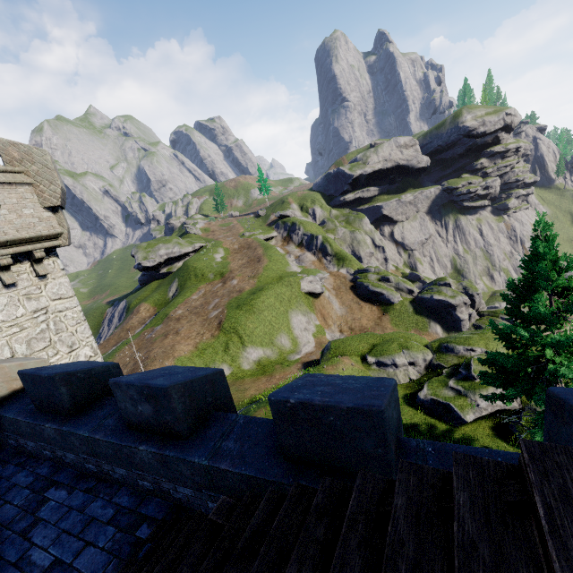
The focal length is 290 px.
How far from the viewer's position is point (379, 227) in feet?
226

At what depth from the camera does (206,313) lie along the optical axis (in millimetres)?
35469

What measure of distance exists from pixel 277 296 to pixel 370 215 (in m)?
44.2

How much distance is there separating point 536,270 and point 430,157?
7231 cm

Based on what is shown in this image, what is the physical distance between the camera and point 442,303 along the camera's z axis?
3509 cm

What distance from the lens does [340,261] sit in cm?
4725

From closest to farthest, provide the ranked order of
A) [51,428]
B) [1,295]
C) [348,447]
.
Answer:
[348,447] → [51,428] → [1,295]

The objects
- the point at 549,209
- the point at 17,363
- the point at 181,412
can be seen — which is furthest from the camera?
the point at 549,209

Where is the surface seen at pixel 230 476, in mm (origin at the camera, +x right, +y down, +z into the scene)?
(-734, 2497, 3760)

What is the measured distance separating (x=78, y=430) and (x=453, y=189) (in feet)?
258

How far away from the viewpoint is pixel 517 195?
69812mm

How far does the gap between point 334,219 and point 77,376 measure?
61.4 meters

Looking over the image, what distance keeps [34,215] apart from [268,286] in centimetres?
2743

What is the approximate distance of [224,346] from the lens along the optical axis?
101 ft

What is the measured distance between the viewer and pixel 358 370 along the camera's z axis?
23594 mm

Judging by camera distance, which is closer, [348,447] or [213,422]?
[348,447]

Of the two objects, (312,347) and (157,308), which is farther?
(157,308)

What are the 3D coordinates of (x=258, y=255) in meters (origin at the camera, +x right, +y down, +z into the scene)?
(-4.66, -5.10, 47.31)

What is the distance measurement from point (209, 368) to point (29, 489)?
4271 mm

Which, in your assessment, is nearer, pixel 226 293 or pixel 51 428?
pixel 51 428

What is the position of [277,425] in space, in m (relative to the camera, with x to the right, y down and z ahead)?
(-0.10, 1.70, 3.51)

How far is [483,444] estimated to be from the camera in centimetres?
1617

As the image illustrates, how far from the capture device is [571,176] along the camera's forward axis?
79.2 m
